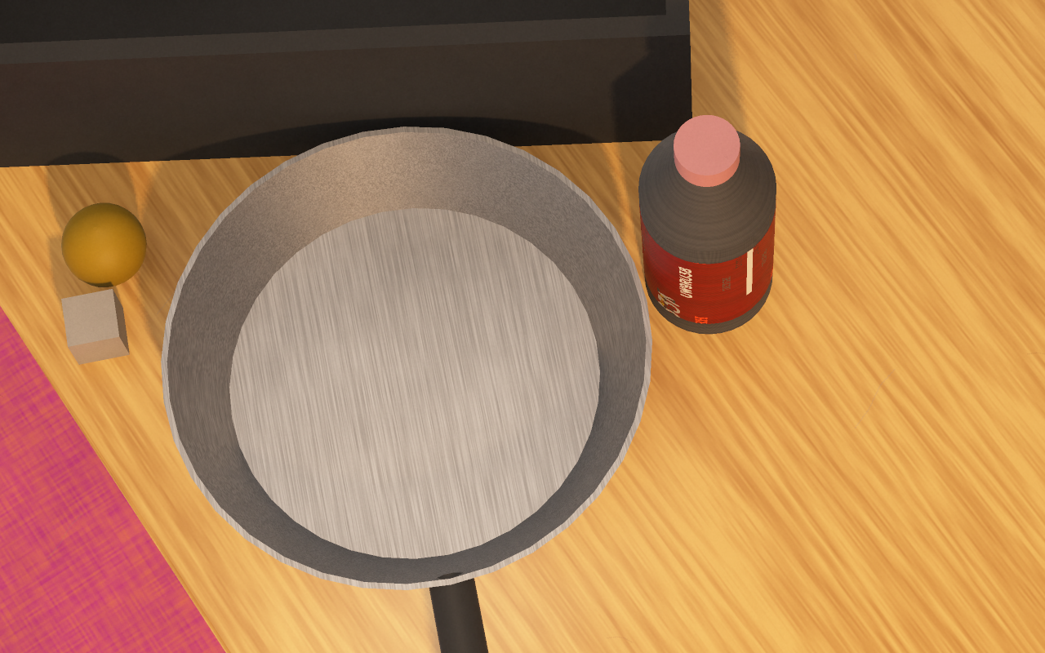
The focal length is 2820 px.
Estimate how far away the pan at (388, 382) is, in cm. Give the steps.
Real size ≈ 23.9 cm
Opposite edges: (271, 555), (540, 160)
Apparent size = √((540 - 271)² + (555 - 160)²) = 478 px
Distance = focal length · real size / apparent size = 2820 · 23.9 / 478 = 141.0 cm
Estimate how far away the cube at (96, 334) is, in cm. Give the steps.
Real size ≈ 3.4 cm
Opposite edges: (88, 294), (101, 359)
Apparent size = √((101 - 88)² + (359 - 294)²) = 66 px
Distance = focal length · real size / apparent size = 2820 · 3.4 / 66 = 145.3 cm
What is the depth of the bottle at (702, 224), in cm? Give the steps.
Real size ≈ 6.2 cm
Opposite edges: (641, 224), (774, 224)
Apparent size = 774 - 641 = 133 px
Distance = focal length · real size / apparent size = 2820 · 6.2 / 133 = 131.5 cm
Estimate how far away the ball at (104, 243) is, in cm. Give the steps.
Real size ≈ 4.2 cm
Opposite edges: (74, 275), (133, 215)
Apparent size = √((133 - 74)² + (275 - 215)²) = 84 px
Distance = focal length · real size / apparent size = 2820 · 4.2 / 84 = 141.0 cm
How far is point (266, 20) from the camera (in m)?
1.49
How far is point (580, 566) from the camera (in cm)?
137.4
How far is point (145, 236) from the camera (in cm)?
143.0
